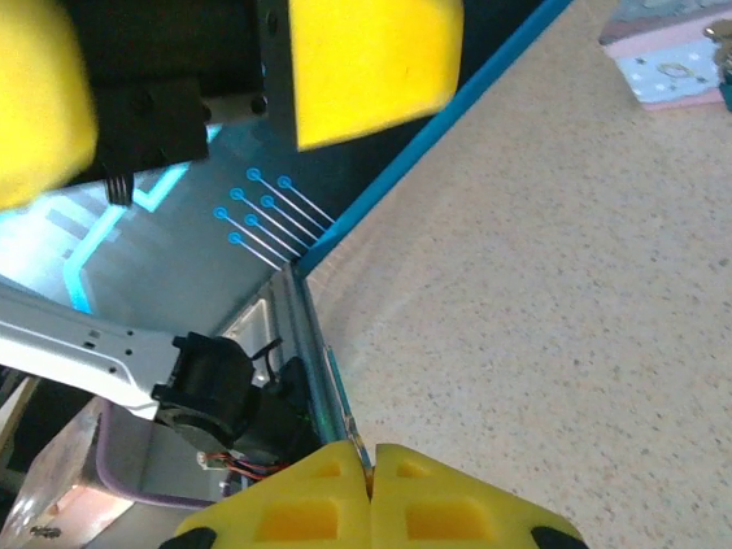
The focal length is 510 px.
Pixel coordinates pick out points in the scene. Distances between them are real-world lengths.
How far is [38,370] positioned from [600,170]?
477 millimetres

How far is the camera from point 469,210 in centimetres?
51.9

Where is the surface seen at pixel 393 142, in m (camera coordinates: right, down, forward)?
(0.040, -0.188, 0.726)

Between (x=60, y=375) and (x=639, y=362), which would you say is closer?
(x=639, y=362)

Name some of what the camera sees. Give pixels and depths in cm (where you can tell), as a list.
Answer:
- pale grey embossed rectangular tin [675, 31]: 33.9 cm
- key [358, 451]

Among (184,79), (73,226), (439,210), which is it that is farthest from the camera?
(73,226)

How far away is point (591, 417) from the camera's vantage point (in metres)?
0.311

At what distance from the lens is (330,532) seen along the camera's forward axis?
72 mm

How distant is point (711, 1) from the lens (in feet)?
1.061

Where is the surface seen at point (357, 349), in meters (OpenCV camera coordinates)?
(-0.009, 0.078, 0.525)

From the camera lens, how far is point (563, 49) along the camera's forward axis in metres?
0.559

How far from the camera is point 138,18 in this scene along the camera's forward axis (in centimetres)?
12.6

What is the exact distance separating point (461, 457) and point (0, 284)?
0.373m

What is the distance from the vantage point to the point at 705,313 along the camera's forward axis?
29.6cm

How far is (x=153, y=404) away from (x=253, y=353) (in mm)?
284

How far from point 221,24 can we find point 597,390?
293mm

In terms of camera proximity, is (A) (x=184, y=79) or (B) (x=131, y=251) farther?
(B) (x=131, y=251)

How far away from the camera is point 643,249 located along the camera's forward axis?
0.350 m
